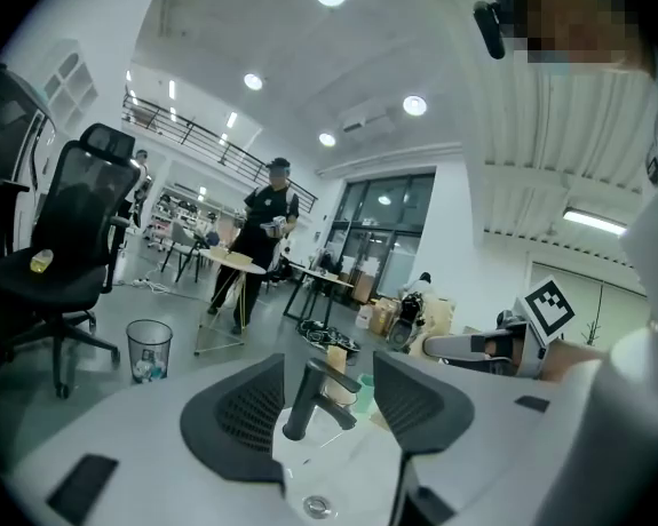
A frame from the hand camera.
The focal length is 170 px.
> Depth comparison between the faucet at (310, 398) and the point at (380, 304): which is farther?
the point at (380, 304)
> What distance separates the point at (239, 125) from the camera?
around 4.90 m
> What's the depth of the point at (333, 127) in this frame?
around 4.96 m
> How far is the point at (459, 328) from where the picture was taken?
around 2.77 m
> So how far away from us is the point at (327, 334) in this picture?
around 1.94 m
